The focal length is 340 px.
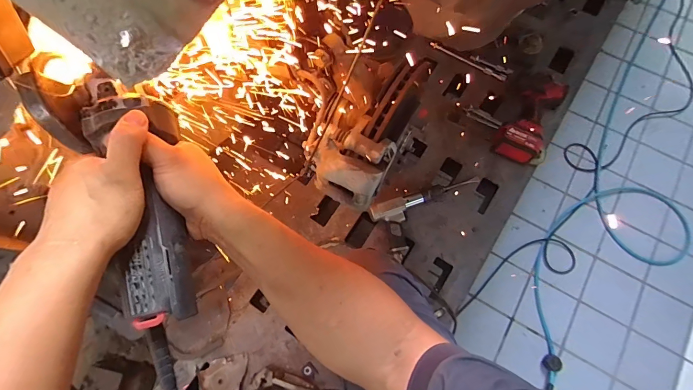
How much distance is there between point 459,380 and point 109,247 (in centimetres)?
30.4

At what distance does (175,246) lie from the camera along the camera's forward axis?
0.314 m

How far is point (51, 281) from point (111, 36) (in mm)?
195

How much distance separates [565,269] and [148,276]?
1.781 metres

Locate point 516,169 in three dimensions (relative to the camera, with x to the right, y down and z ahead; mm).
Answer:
(527, -78, 1048)

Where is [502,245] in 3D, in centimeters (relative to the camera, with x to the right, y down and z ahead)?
(73.0, 23.7, 158.2)

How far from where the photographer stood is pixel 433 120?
1110 millimetres

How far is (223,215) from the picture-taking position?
1.022 ft

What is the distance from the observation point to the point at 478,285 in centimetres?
152.3

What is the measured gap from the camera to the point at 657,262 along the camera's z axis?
165.8cm

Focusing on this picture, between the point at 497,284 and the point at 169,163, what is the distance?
1.553 metres

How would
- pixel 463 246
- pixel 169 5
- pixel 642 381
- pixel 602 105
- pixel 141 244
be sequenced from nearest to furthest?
pixel 169 5
pixel 141 244
pixel 463 246
pixel 642 381
pixel 602 105

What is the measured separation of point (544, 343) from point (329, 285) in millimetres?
1530

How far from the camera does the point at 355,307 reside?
1.114 feet

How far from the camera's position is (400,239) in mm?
987

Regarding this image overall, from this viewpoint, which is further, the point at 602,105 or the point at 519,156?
the point at 602,105

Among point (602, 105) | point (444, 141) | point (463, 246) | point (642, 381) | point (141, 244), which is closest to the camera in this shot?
point (141, 244)

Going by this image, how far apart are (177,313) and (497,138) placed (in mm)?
978

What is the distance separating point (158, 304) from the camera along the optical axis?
29.4 cm

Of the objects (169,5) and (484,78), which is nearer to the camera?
(169,5)

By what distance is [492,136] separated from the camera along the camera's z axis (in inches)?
41.12

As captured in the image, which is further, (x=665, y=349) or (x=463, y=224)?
(x=665, y=349)

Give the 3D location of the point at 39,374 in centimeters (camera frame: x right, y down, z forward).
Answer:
(-19.2, 11.2, 21.2)
